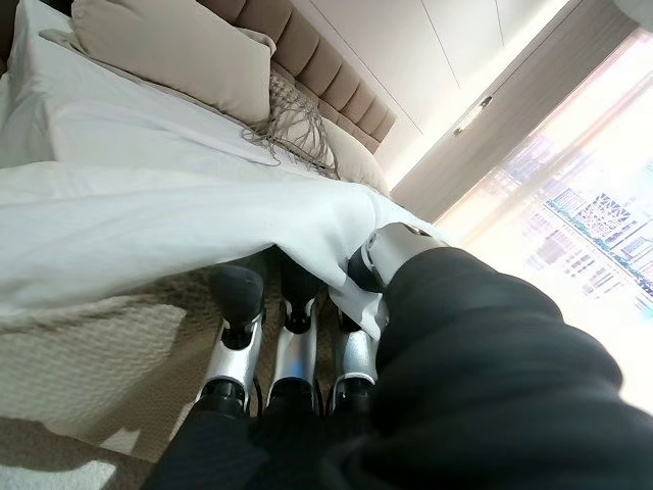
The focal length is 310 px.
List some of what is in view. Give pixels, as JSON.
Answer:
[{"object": "bright window", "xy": [593, 184]}, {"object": "padded headboard", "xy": [305, 52]}]

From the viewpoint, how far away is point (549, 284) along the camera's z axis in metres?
2.649

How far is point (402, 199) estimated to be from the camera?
3.060 metres

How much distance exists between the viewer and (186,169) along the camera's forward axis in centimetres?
64.2

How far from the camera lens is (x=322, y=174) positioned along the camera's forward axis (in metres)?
1.369
